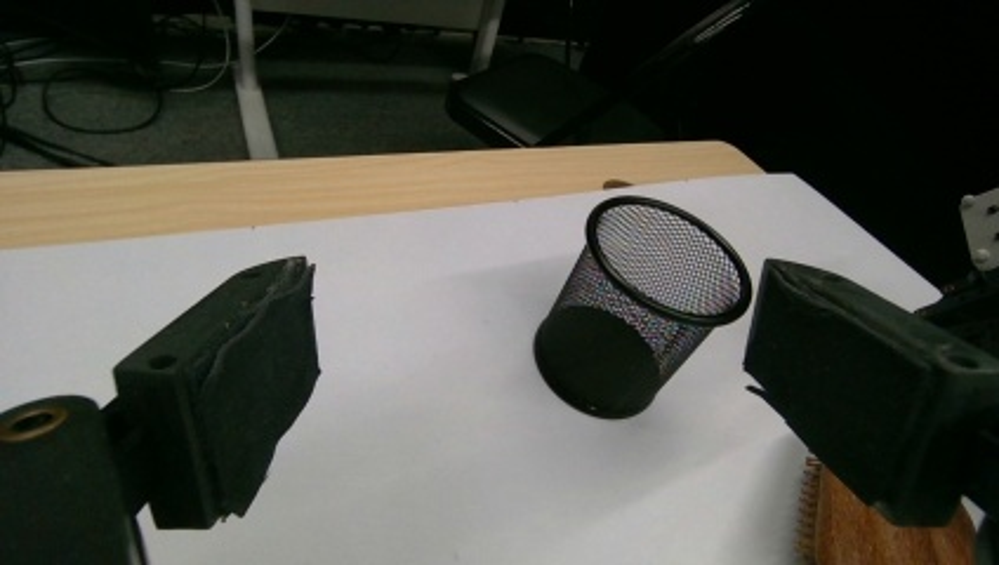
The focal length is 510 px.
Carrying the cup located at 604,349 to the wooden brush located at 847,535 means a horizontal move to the right in the frame.
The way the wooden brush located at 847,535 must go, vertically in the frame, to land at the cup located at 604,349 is up.
